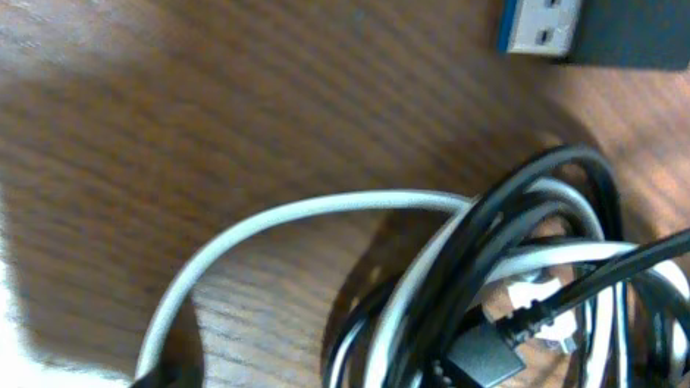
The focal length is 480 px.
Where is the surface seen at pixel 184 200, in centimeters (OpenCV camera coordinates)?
(-2.8, 0.1, 8.1)

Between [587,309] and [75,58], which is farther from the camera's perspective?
[587,309]

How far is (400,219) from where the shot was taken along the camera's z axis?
0.098m

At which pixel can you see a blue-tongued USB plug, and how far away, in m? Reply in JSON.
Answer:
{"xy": [593, 19], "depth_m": 0.090}

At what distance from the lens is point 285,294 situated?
9.4 centimetres

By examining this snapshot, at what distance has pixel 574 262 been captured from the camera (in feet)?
0.331

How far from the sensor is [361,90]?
0.281 feet

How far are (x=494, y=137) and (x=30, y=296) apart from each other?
3.59 inches

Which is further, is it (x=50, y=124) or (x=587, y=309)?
(x=587, y=309)

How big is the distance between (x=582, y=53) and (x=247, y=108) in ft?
0.203

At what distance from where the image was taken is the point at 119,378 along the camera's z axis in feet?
0.288

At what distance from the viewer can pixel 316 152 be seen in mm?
87

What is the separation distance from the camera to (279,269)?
3.62 inches

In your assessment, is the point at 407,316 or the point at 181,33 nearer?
the point at 181,33

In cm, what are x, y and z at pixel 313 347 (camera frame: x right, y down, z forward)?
(-0.7, 3.3, 10.1)

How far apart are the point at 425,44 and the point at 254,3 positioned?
31mm

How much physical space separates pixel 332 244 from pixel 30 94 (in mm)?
57

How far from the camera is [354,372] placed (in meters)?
0.106
